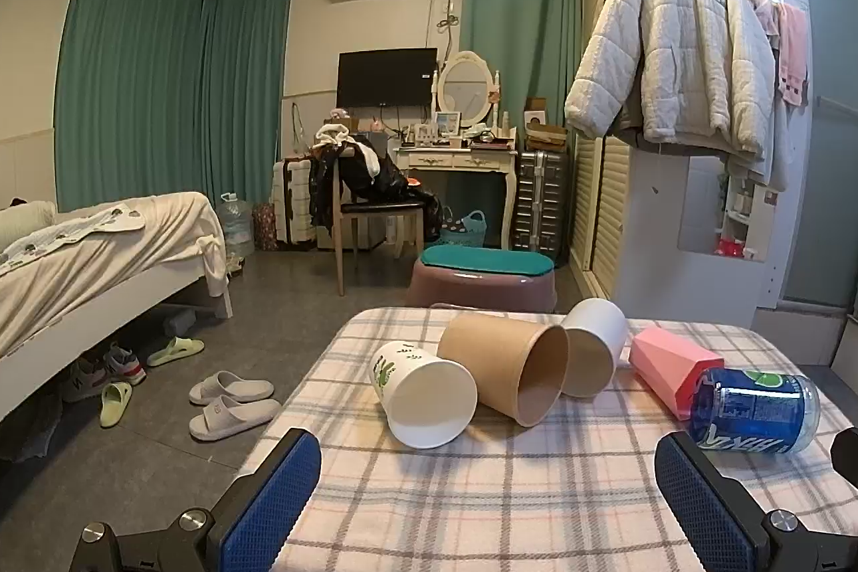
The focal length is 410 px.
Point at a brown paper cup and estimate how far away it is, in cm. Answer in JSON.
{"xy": [518, 361], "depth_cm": 28.5}
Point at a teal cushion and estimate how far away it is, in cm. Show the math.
Pixel: (452, 256)
Opposite edges: (421, 254), (554, 266)
Apparent span = √((554 - 421)² + (266 - 254)²) = 134 px
Actual span ≈ 30.5 cm
Distance from the camera = focal length × actual span / apparent span = 410 × 30.5 / 134 = 93.3 cm
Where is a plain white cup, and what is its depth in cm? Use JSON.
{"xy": [426, 394], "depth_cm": 28.5}
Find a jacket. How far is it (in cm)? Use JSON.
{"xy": [676, 10], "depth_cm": 82.3}
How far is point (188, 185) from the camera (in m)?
2.685
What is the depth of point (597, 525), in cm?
23.1
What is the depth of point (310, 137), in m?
2.642
